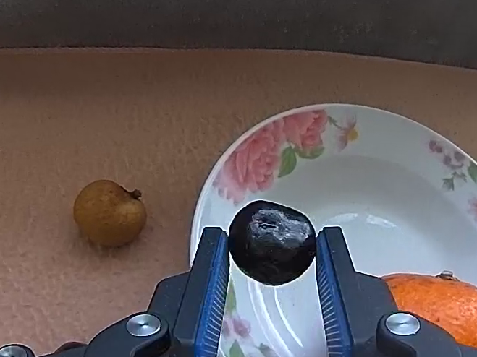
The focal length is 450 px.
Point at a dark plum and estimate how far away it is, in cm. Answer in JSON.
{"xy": [272, 243], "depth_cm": 11.3}
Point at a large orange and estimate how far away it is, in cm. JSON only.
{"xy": [455, 315], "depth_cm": 12.3}
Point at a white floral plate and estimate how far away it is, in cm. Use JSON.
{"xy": [426, 152], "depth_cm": 23.7}
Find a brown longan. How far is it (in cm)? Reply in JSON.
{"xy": [109, 214], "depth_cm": 16.2}
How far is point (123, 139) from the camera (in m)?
0.212
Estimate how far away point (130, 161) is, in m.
0.205
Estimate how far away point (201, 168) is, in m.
0.216
